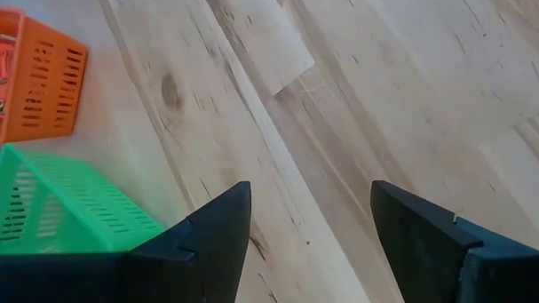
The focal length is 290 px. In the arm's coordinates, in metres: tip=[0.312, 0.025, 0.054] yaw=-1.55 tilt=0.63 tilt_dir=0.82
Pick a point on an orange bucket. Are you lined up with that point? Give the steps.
Orange bucket: at (42, 55)
Going straight down, the gripper lands at: (360, 184)
Error right in the picture ~ -0.251 m
Error up in the picture ~ 0.100 m
Picture right, in the arm's axes = (cos(yaw), sin(yaw)) = (cos(-1.55), sin(-1.55)) = (0.021, -1.000)
Picture up, in the arm's axes = (-sin(yaw), cos(yaw)) = (1.000, 0.021)
Move = error right * picture right + error up * picture up = -0.251 * (0.021, -1.000) + 0.100 * (1.000, 0.021) = (0.095, 0.253) m
Target = tip + move = (0.312, 0.025) + (0.095, 0.253) = (0.407, 0.278) m
Length of the move = sqrt(0.095**2 + 0.253**2) = 0.270 m
Lined up (within 0.02 m)? 0.270 >= 0.02, so no
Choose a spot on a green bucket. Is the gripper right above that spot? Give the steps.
Green bucket: at (95, 221)
Going straight down, the gripper lands at: (360, 184)
Error right in the picture ~ -0.156 m
Error up in the picture ~ -0.026 m
Picture right, in the arm's axes = (cos(yaw), sin(yaw)) = (cos(-1.55), sin(-1.55)) = (0.021, -1.000)
Picture up, in the arm's axes = (-sin(yaw), cos(yaw)) = (1.000, 0.021)
Move = error right * picture right + error up * picture up = -0.156 * (0.021, -1.000) + (-0.026) * (1.000, 0.021) = (-0.029, 0.155) m
Target = tip + move = (0.312, 0.025) + (-0.029, 0.155) = (0.283, 0.180) m
Length of the move = sqrt((-0.029)**2 + 0.155**2) = 0.158 m
Lined up (within 0.02 m)? 0.158 >= 0.02, so no
